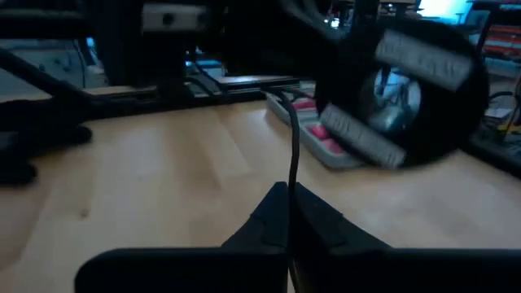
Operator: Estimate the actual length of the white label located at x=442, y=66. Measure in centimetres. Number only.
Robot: 3.4
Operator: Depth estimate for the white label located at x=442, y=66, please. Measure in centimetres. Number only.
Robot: 9.7
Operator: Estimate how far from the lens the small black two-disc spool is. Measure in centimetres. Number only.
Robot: 11.2
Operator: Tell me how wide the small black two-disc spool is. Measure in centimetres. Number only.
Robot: 6.2
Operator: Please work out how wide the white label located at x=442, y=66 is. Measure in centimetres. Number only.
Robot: 1.1
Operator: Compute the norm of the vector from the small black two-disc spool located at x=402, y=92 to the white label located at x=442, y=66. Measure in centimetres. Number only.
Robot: 1.8
